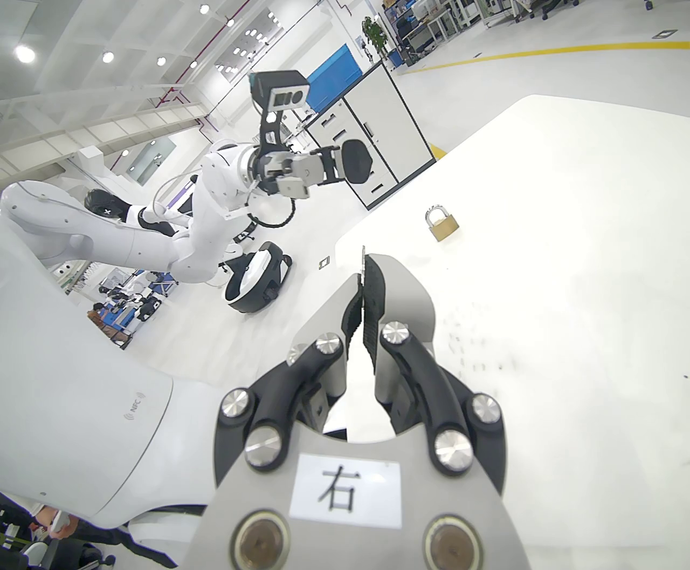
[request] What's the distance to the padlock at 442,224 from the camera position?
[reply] 44.7 centimetres
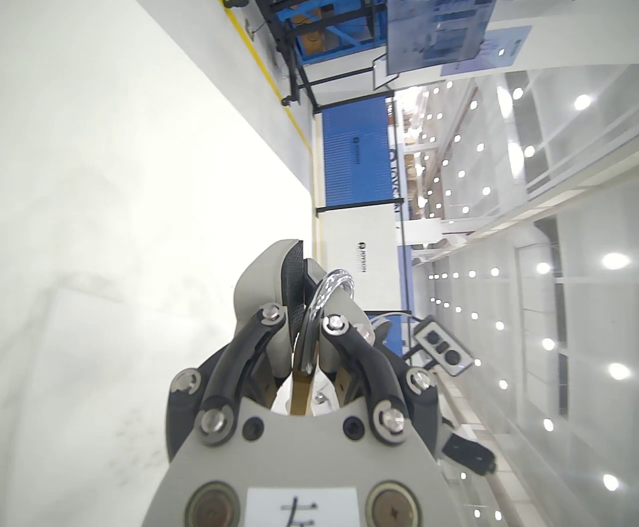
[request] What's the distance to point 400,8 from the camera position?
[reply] 166.8 centimetres
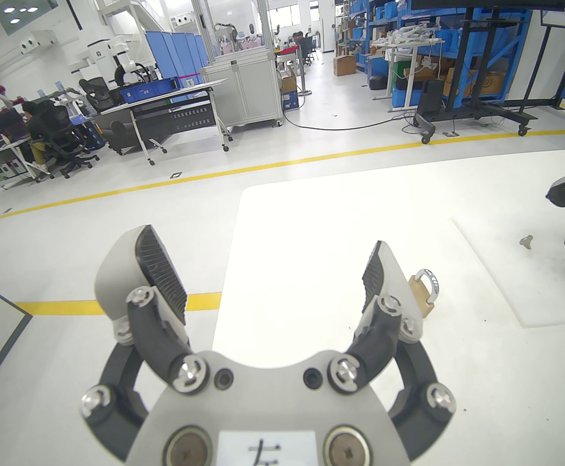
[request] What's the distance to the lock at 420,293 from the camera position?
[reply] 25.1 centimetres
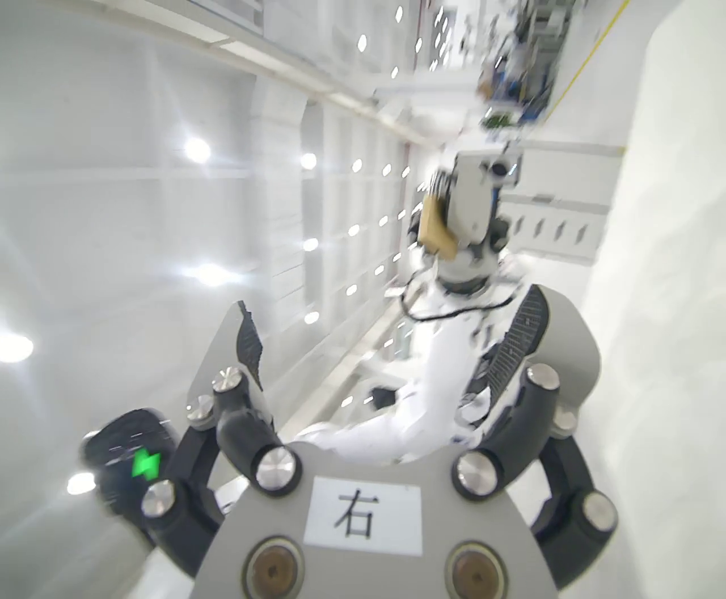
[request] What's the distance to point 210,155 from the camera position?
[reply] 463.3 centimetres
